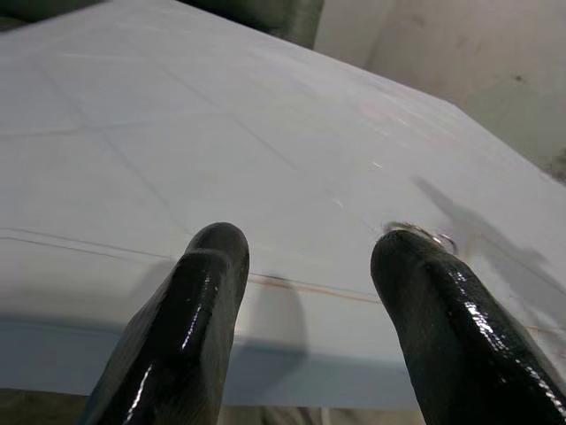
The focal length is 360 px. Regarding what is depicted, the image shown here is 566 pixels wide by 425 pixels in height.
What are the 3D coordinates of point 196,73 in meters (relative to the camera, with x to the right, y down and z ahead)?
(-0.094, -0.147, 0.369)

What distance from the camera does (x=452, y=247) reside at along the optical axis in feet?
0.845

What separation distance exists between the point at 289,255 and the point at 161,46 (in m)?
0.342

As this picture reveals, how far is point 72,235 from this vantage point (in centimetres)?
14.0

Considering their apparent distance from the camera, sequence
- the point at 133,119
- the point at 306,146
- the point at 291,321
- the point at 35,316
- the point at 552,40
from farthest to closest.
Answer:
the point at 552,40 → the point at 306,146 → the point at 133,119 → the point at 291,321 → the point at 35,316

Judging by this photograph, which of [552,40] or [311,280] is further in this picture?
[552,40]

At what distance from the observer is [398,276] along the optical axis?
9.0 cm

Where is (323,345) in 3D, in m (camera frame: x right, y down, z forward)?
(0.015, 0.054, 0.145)

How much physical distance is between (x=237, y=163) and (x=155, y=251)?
0.105m

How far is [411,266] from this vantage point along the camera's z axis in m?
0.084

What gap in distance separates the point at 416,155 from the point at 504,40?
2.791 feet

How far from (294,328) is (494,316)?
0.094m

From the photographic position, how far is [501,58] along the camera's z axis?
98.5 centimetres

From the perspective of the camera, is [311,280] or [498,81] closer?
[311,280]

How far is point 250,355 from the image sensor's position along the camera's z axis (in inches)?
5.38

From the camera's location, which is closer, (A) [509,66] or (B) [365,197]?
(B) [365,197]

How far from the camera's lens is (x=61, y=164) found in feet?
0.566

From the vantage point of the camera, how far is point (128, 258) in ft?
0.462

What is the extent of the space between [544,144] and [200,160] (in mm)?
943

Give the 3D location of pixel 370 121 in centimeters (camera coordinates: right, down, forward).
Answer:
(11.0, -12.1, 46.5)

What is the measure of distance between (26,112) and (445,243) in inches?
11.10

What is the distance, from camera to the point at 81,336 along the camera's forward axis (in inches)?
4.63

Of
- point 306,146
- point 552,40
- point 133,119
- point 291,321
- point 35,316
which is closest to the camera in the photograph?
point 35,316
